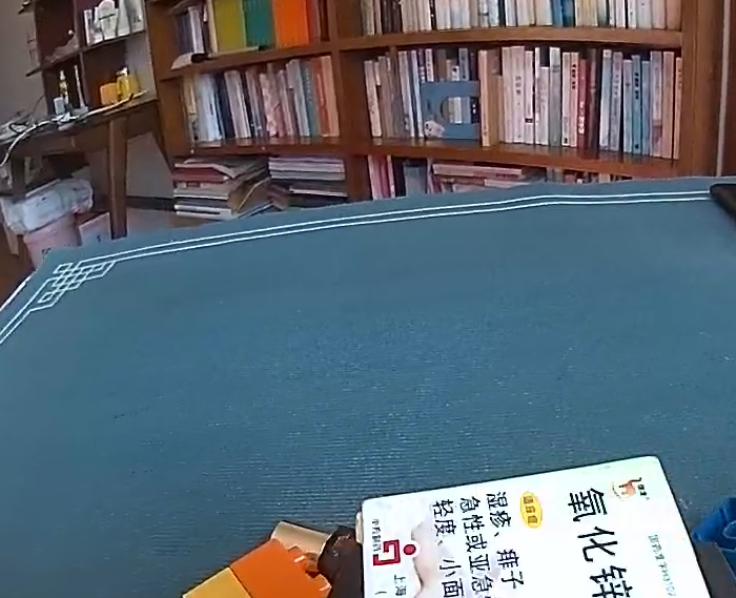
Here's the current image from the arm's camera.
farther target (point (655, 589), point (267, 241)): point (267, 241)
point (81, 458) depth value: 30.7 centimetres
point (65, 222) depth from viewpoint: 264.7 centimetres
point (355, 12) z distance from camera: 141.4 centimetres
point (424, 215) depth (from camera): 50.9 centimetres
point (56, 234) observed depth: 261.9 centimetres
